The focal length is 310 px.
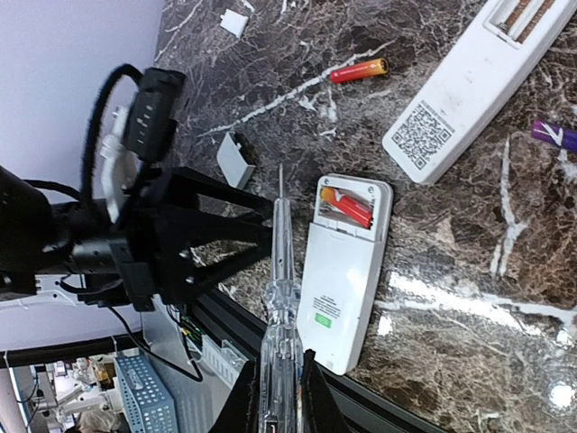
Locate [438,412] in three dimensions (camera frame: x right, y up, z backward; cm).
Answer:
(10.2, -12.6, -15.4)

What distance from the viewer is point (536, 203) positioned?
0.12m

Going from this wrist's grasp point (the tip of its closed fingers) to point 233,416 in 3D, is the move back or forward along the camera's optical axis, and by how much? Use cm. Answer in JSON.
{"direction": "back", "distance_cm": 3.5}

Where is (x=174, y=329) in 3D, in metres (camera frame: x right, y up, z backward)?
(-0.182, -0.195, -0.489)

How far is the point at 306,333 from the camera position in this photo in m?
0.22

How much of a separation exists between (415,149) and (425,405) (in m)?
0.16

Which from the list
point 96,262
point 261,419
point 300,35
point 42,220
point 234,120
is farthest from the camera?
point 234,120

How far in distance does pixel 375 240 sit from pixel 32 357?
748 mm

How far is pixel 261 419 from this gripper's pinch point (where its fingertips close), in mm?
33

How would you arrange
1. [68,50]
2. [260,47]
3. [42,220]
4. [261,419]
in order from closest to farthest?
1. [261,419]
2. [42,220]
3. [260,47]
4. [68,50]

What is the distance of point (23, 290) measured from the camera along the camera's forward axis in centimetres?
18.2

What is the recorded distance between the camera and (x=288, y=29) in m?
0.24

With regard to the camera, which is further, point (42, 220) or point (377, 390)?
point (377, 390)

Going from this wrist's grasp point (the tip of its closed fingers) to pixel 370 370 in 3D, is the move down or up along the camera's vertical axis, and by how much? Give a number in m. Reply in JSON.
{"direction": "down", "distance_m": 0.058}

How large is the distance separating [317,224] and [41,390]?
897mm

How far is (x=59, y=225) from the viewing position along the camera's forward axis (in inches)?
6.94

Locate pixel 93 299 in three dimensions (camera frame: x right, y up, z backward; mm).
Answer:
(-267, -118, -376)

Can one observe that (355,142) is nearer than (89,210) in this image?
No

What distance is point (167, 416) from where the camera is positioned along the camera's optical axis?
53.2 cm

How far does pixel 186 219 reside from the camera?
0.568 feet

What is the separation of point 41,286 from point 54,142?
1.054 ft

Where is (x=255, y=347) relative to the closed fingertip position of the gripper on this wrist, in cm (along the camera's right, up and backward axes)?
(-2.6, -8.4, -20.8)

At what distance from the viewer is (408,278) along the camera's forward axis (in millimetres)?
175

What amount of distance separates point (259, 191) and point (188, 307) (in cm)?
23.6

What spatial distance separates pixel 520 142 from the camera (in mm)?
120

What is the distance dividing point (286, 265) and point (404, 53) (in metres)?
0.15

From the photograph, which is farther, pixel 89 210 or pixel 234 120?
pixel 234 120
